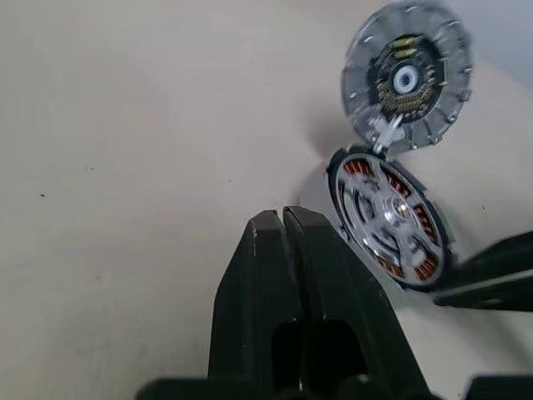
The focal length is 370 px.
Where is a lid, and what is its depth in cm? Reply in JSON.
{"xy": [406, 76], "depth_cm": 21.5}
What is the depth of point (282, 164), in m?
0.238
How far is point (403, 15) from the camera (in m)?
0.205
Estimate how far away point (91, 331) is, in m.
0.131
